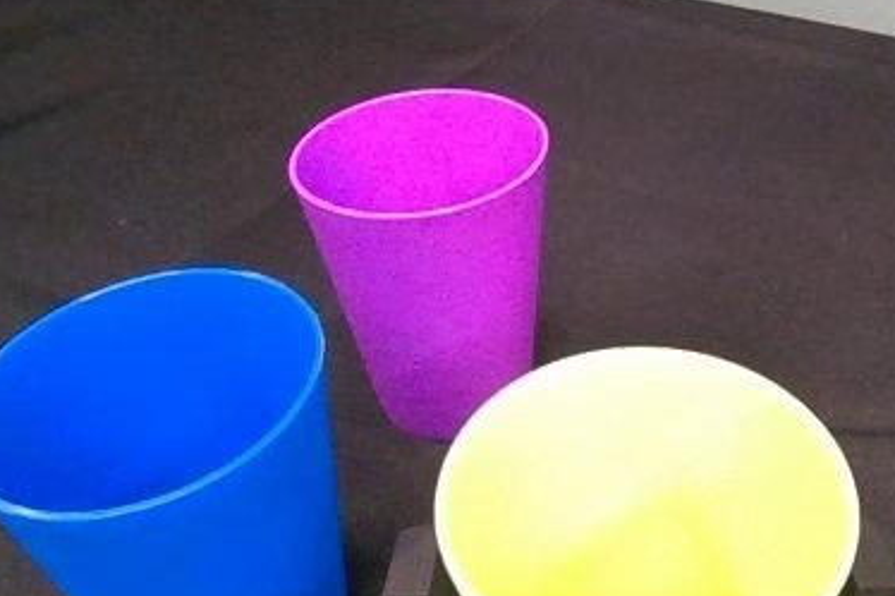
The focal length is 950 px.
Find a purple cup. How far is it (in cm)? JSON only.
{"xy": [419, 183], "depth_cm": 27.0}
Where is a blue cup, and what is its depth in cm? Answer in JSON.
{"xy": [144, 434], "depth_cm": 20.5}
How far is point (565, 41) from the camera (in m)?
0.483
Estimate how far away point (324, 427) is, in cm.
17.5
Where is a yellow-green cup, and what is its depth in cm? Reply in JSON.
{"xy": [649, 511], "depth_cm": 17.8}
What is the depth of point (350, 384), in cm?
28.4
